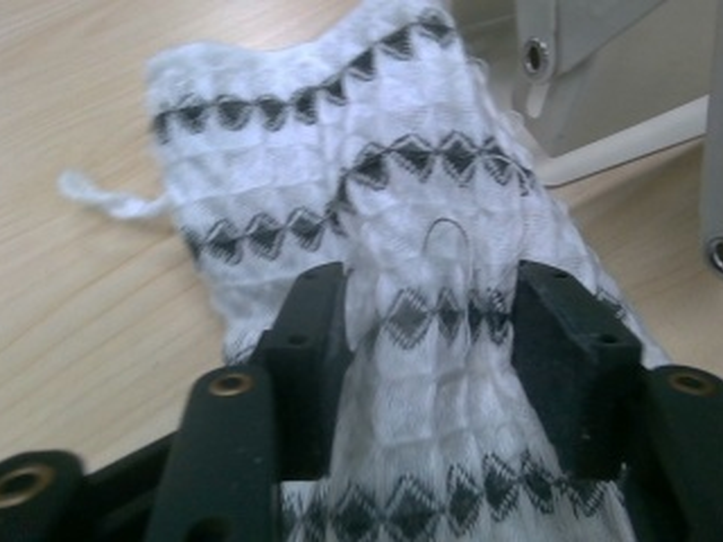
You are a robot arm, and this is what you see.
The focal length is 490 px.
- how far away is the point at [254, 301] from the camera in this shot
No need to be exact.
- 126 mm or so.
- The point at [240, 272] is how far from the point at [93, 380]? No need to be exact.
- ~50 mm
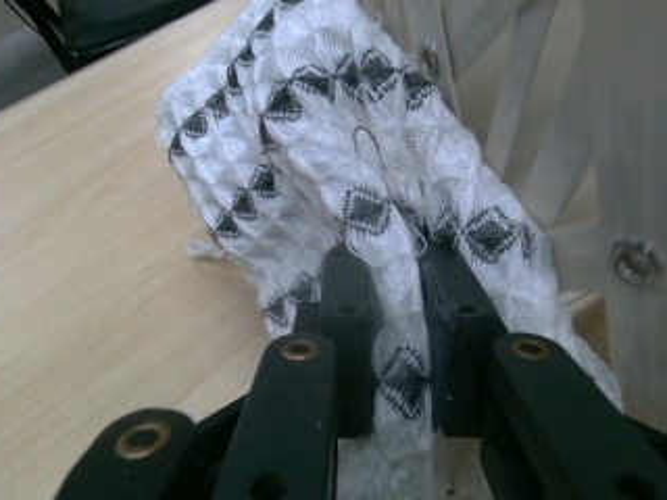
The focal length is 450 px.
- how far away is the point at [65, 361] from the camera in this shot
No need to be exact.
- 183 mm or so.
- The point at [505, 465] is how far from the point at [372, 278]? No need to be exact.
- ~42 mm
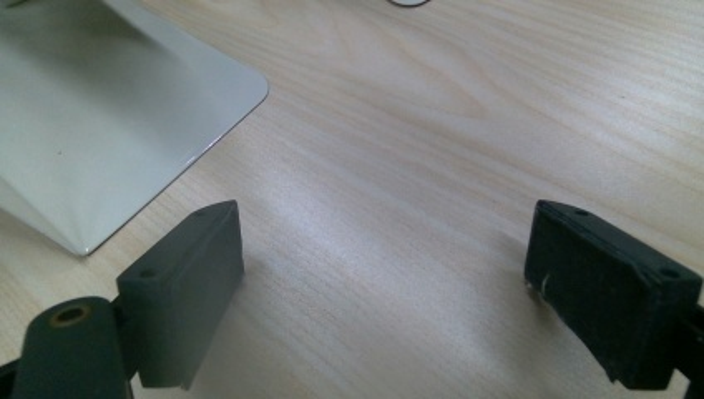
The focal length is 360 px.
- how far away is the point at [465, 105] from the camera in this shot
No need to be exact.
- 133 mm or so.
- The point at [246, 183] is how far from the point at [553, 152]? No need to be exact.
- ~104 mm
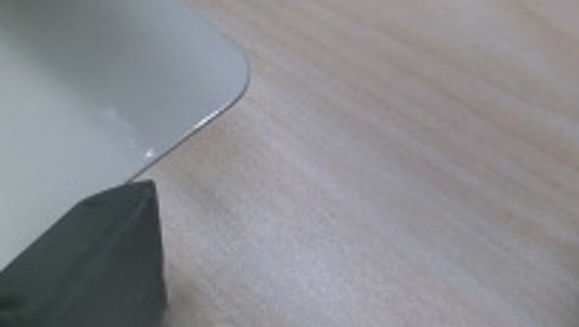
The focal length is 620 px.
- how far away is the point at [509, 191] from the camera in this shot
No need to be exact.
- 110 mm or so.
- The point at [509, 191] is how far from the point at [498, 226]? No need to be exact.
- ~7 mm
